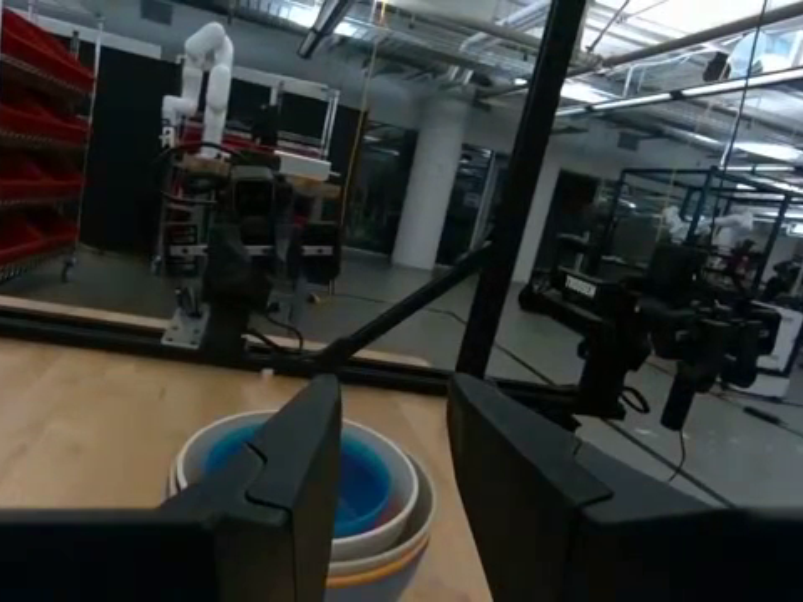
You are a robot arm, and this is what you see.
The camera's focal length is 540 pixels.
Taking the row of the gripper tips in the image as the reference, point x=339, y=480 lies below it.
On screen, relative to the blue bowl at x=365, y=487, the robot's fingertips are higher.
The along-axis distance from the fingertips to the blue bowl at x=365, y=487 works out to 7.7 in.
